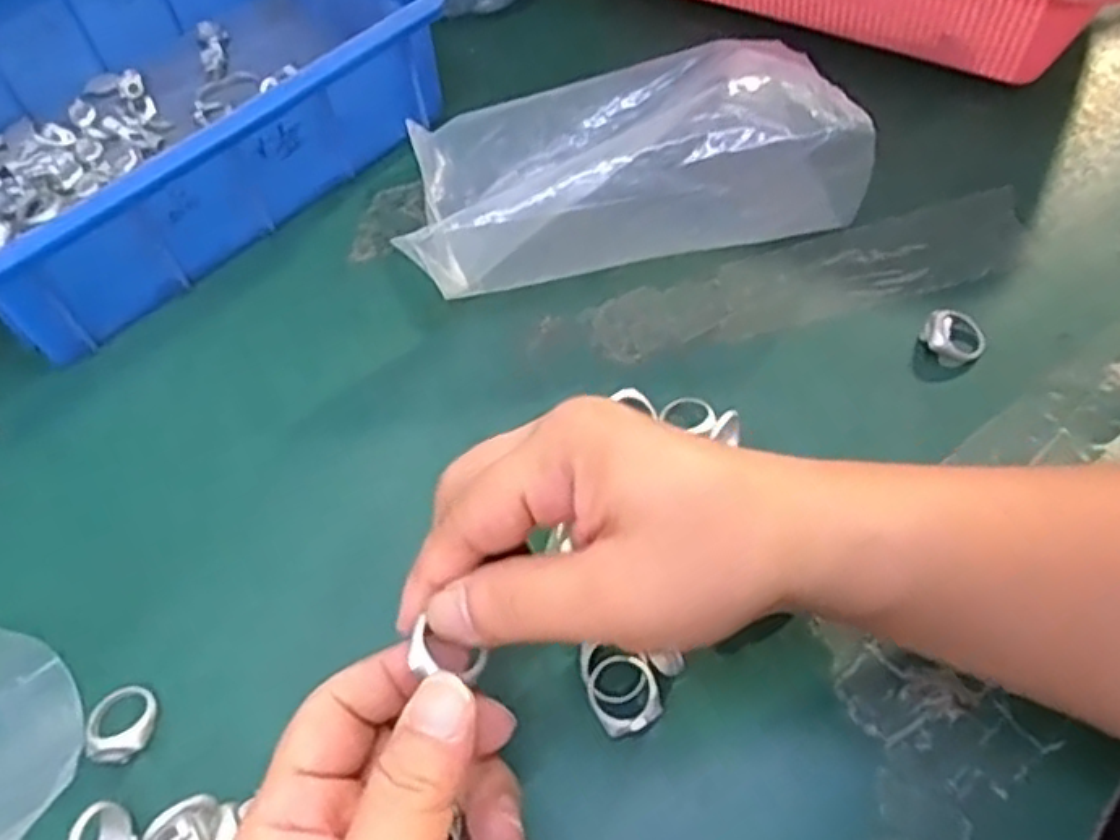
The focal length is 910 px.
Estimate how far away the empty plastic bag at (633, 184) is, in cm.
41.0
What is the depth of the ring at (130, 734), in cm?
30.4
